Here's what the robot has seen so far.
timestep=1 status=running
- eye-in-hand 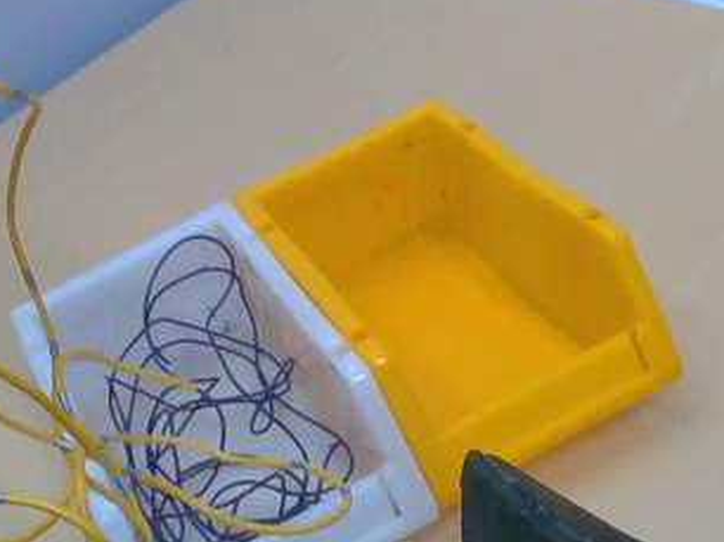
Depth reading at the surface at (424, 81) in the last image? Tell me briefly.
Its depth is about 64.9 cm.
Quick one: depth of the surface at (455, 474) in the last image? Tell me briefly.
Approximately 37.5 cm.
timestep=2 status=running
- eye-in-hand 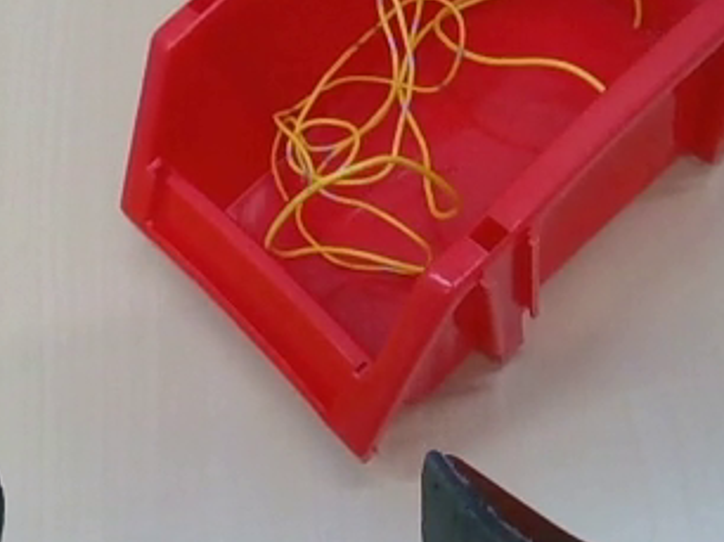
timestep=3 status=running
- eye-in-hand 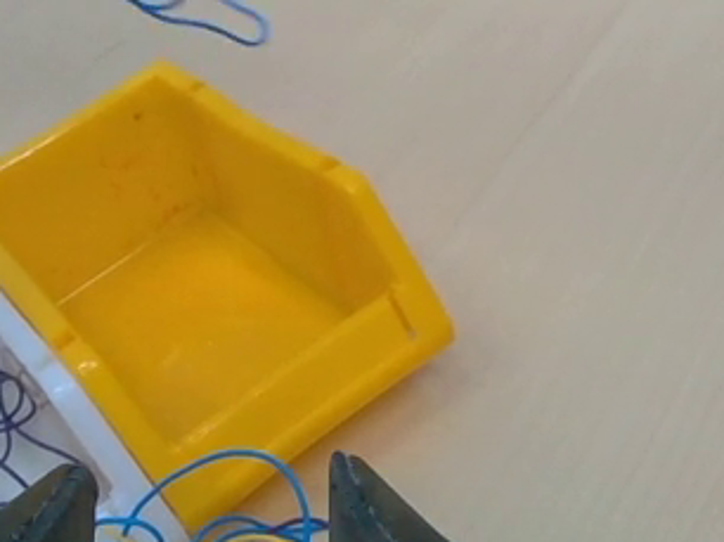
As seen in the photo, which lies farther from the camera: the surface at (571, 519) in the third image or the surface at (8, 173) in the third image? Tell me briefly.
The surface at (8, 173) in the third image is deeper.
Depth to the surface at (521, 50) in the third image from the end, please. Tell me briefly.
Estimated at 65.5 cm.
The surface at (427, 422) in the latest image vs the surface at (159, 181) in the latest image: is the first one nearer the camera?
Yes.
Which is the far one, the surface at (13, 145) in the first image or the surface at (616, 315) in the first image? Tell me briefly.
My answer is the surface at (13, 145) in the first image.
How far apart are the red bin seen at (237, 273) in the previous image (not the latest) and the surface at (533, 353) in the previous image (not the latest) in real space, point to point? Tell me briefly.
roughly 9.3 cm
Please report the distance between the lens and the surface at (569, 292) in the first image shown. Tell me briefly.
The surface at (569, 292) in the first image shown sits about 44.2 cm away.
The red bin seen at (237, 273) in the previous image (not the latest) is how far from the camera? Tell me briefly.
Estimated at 27.6 cm.
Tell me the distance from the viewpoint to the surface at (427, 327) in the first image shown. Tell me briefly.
The depth is 48.3 cm.
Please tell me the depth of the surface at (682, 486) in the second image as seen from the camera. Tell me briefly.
Its depth is about 26.8 cm.
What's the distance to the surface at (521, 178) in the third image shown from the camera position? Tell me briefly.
Around 43.6 cm.
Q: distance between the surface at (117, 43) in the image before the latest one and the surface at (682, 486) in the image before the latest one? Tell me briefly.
Estimated: 26.5 cm.
